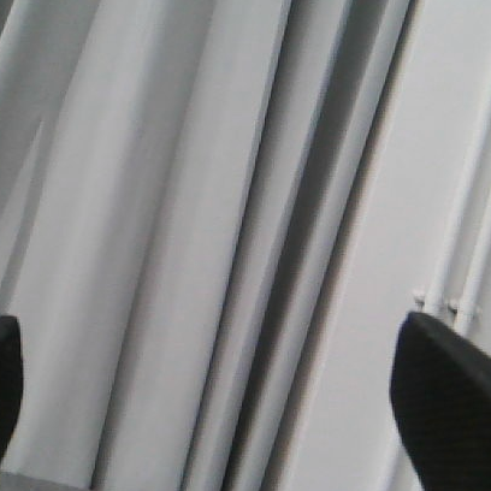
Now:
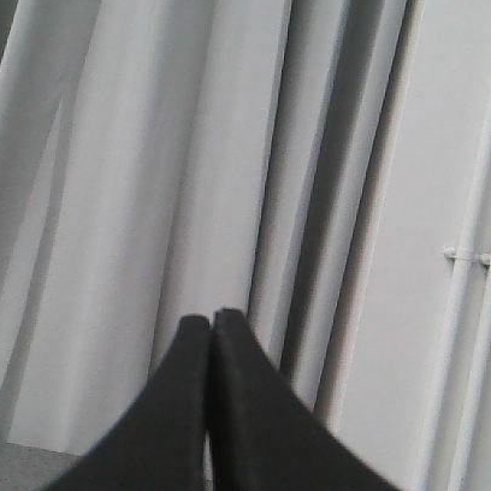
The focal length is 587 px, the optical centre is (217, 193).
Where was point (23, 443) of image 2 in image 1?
out of view
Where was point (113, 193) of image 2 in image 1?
[88, 215]
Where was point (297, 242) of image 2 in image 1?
[270, 276]
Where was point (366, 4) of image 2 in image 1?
[351, 44]
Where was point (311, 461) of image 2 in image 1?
on the gripper
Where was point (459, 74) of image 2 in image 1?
[437, 120]
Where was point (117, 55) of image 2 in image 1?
[101, 77]
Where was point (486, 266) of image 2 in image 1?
[454, 311]
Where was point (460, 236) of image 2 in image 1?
[430, 281]
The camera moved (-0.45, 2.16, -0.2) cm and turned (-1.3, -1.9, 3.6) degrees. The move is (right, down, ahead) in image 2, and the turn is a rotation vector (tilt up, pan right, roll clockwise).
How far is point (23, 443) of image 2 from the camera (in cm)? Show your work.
Match in image 1: out of view, so can't triangulate
Estimated depth ≈ 74.3 cm
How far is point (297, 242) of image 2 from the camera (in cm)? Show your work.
Match in image 1: (270, 276)
Lens distortion: small
With the camera's turn undone = (270, 276) rotated by (1.3, 1.9, -3.6) degrees = (294, 259)
Shift in y = 259 - 242 = 17 px
Pixels from centre = 259 - 193 = 66 px
Depth = (focal length · move down - pixels from centre · move ahead) / shift = (587 · 2.16 - 66 · (-0.2)) / 17 = (1267.92 - (-13.2)) / 17 = 1281.12 / 17 = 75.4 cm
